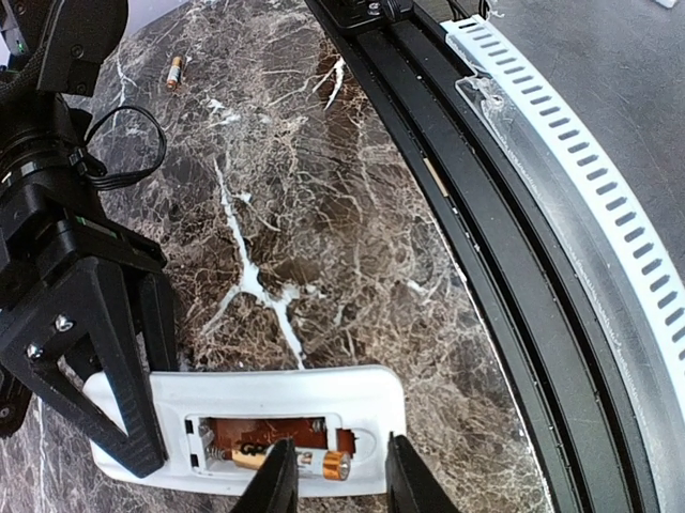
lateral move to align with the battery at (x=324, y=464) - Left by 5 mm.
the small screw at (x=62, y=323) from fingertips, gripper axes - Left by 99 mm / up by 23 mm / forward by 24 mm.
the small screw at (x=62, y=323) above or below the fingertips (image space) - Above.
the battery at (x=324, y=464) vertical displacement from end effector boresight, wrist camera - Down by 17 mm.
